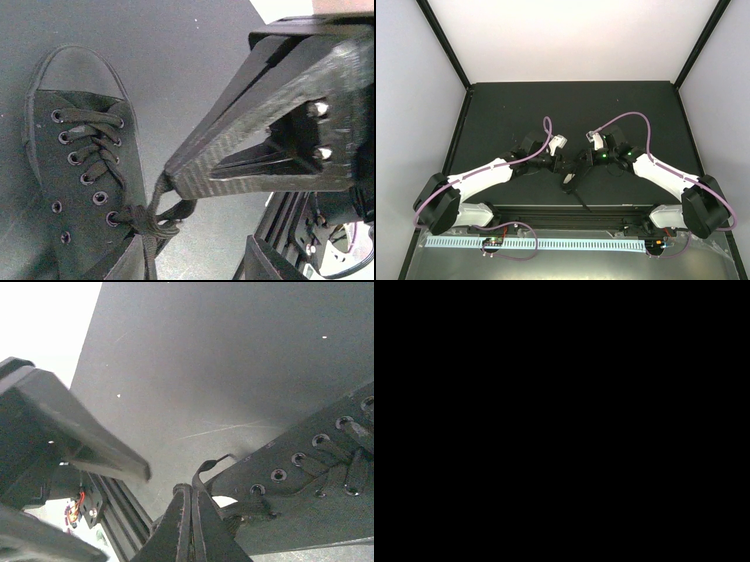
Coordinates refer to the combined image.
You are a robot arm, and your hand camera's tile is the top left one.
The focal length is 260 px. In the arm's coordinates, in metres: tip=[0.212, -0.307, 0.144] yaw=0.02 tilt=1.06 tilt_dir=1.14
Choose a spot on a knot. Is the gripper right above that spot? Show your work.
Knot: at (137, 221)
Where the gripper would land: (82, 270)
Error right in the picture ≈ 0.009 m
Error up in the picture ≈ 0.026 m
Picture right, in the arm's axes = (cos(yaw), sin(yaw)) = (cos(0.02), sin(0.02)) = (1.000, 0.020)
Picture up, in the arm's axes = (-sin(yaw), cos(yaw)) = (-0.020, 1.000)
Move = error right × picture right + error up × picture up = 0.009 × (1.000, 0.020) + 0.026 × (-0.020, 1.000) = (0.008, 0.026) m
Target = tip + move = (0.212, -0.307) + (0.008, 0.026) = (0.220, -0.281) m
Length of the move = √(0.008² + 0.026²) = 0.027 m
Lined up (within 0.02 m)? 0.027 ≥ 0.02, so no
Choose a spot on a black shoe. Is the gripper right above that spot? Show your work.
Black shoe: at (78, 173)
Where the gripper would land: (82, 270)
Error right in the picture ≈ -0.027 m
Error up in the picture ≈ 0.057 m
Picture right, in the arm's axes = (cos(yaw), sin(yaw)) = (cos(0.02), sin(0.02)) = (1.000, 0.020)
Picture up, in the arm's axes = (-sin(yaw), cos(yaw)) = (-0.020, 1.000)
Move = error right × picture right + error up × picture up = -0.027 × (1.000, 0.020) + 0.057 × (-0.020, 1.000) = (-0.028, 0.056) m
Target = tip + move = (0.212, -0.307) + (-0.028, 0.056) = (0.184, -0.251) m
Length of the move = √((-0.028)² + 0.056²) = 0.063 m
Lined up (within 0.02 m)? 0.063 ≥ 0.02, so no
